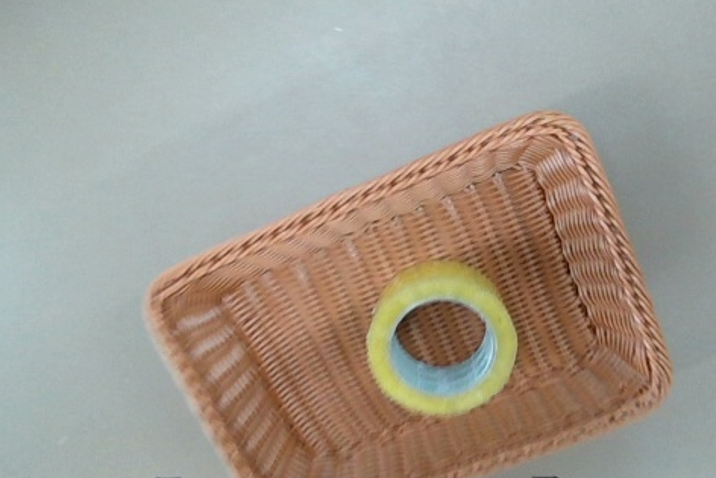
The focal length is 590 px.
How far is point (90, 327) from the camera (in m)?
0.506
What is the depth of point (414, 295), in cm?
43.7
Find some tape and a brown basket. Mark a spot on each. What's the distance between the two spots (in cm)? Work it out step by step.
Tape: pixel (423, 387), depth ≈ 46.0 cm
Brown basket: pixel (261, 319), depth ≈ 49.4 cm
Offset across the image ≈ 14.4 cm
Depth offset = 49.4 - 46.0 = 3.4 cm
Straight-line distance = √(offset across the image² + depth offset²) = √(14.4² + 3.4²) = 14.8 cm
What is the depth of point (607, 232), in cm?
41.1
